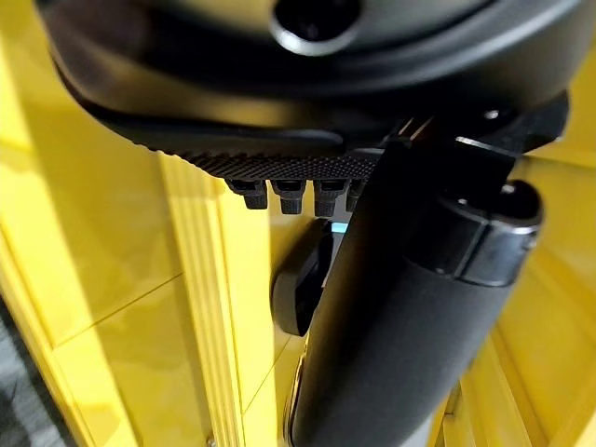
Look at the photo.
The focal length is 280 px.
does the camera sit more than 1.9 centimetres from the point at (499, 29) yes
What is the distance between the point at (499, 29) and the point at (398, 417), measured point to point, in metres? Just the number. 0.098
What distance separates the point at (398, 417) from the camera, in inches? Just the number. 3.4
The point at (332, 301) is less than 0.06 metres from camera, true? no
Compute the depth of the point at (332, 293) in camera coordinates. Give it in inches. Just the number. 3.3
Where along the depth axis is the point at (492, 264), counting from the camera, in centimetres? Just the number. 6.2
